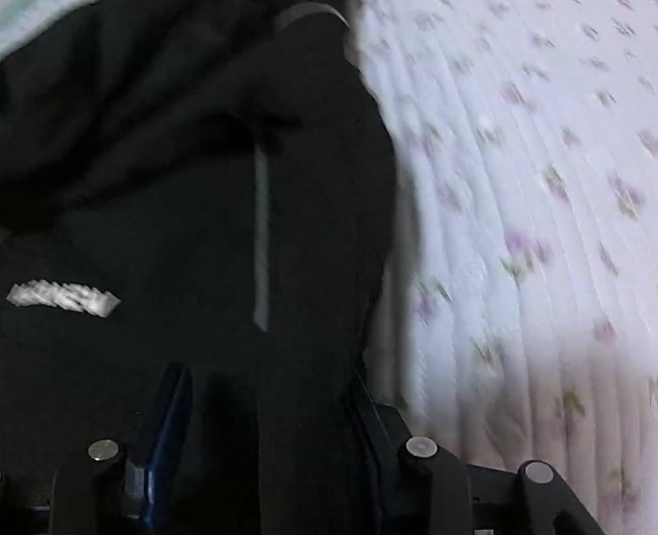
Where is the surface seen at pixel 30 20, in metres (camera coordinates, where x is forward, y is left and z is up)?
(0.608, 0.644, 0.580)

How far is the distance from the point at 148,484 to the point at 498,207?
0.456ft

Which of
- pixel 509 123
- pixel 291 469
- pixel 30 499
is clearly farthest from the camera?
pixel 509 123

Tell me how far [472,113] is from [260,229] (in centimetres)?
10.8

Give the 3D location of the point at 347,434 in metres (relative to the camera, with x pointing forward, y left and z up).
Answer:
(0.092, -0.005, -0.040)

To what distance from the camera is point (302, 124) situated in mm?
153

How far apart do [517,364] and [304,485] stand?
72 millimetres

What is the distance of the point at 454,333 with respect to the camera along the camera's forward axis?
12.6 centimetres

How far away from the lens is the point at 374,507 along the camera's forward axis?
6.4cm

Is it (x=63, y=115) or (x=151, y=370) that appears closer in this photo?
(x=151, y=370)

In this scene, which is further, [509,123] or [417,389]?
[509,123]

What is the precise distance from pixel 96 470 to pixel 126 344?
3.58 inches

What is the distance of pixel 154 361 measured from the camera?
0.138 metres

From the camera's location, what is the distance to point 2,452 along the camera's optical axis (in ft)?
0.404

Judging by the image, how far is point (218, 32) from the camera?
7.16 inches

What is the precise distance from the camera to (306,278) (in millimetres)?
123

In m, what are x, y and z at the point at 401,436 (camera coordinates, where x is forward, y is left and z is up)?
(0.083, -0.017, -0.036)

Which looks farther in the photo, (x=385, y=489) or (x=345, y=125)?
(x=345, y=125)

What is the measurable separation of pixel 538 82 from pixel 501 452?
0.161 meters

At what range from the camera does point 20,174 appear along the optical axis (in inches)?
6.87

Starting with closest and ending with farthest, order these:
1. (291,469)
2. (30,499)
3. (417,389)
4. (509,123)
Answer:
(30,499) < (291,469) < (417,389) < (509,123)

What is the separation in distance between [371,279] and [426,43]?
0.512 feet

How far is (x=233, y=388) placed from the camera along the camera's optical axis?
0.418 ft
